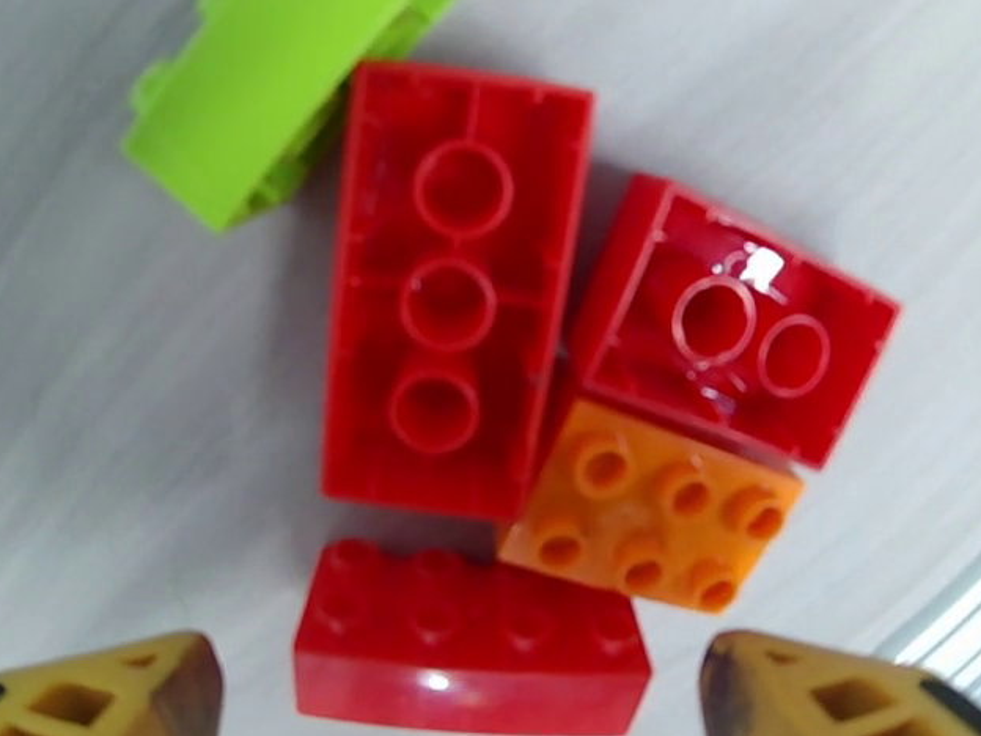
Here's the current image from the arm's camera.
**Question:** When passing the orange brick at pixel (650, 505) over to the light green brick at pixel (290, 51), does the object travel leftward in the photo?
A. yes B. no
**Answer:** A

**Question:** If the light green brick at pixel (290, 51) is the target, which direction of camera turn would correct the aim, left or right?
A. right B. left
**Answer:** B

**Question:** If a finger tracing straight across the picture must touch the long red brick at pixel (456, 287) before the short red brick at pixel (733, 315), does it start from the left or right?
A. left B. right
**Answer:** A

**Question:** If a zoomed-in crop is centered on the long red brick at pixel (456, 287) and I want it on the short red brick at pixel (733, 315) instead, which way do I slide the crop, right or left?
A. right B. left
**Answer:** A

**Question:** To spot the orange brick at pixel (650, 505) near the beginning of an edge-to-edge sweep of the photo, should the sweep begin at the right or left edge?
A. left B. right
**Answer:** B

